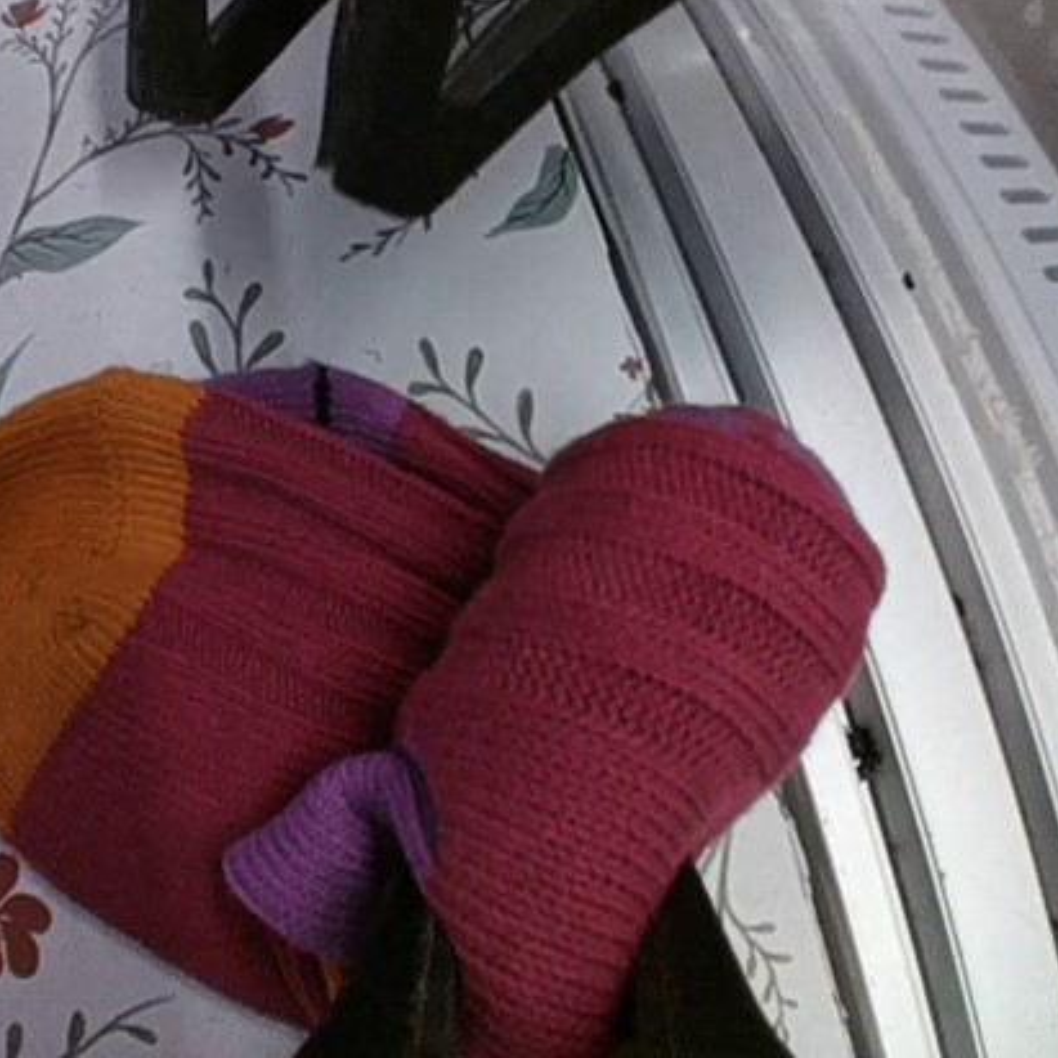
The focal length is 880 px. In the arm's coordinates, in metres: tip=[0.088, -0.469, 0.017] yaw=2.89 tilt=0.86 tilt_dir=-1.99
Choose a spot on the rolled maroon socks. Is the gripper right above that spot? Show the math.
Rolled maroon socks: pixel (500, 673)
Spot straight below the gripper: (516, 855)
Gap right in the image ~ -0.009 m
Gap up in the image ~ 0.022 m
Image right, in the arm's axes = (cos(yaw), sin(yaw)) = (cos(2.89), sin(2.89)) = (-0.969, 0.249)
Image up, in the arm's axes = (-sin(yaw), cos(yaw)) = (-0.249, -0.969)
Move = gap right * image right + gap up * image up = -0.009 * (-0.969, 0.249) + 0.022 * (-0.249, -0.969) = (0.003, -0.024) m
Goal = tip + move = (0.088, -0.469) + (0.003, -0.024) = (0.091, -0.493) m
Distance to move = sqrt(0.003**2 + (-0.024)**2) = 0.024 m
Lined up (within 0.02 m)? 0.024 >= 0.02, so no
